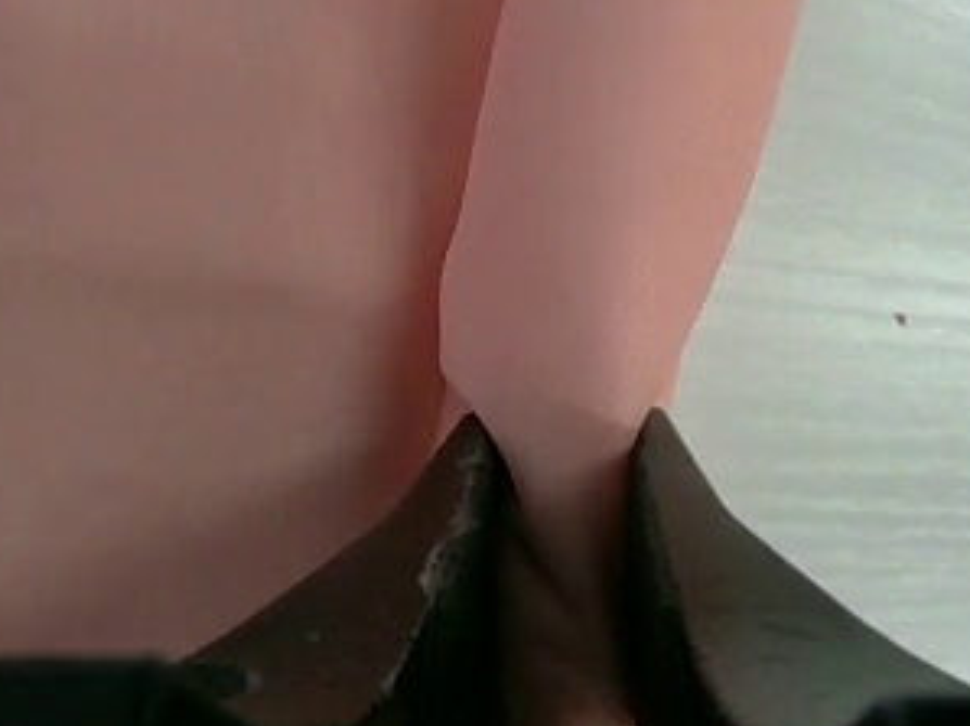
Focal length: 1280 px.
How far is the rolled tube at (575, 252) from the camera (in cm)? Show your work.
Actual span ~ 3.2 cm
Edge pixels: (452, 229), (715, 279)
Span in the image = sqrt((715 - 452)**2 + (279 - 229)**2) = 268 px
Depth = focal length * actual span / span in the image = 1280 * 3.2 / 268 = 15.3 cm
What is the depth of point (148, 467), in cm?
14.0
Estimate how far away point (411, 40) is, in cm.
15.8
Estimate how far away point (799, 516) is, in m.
0.184
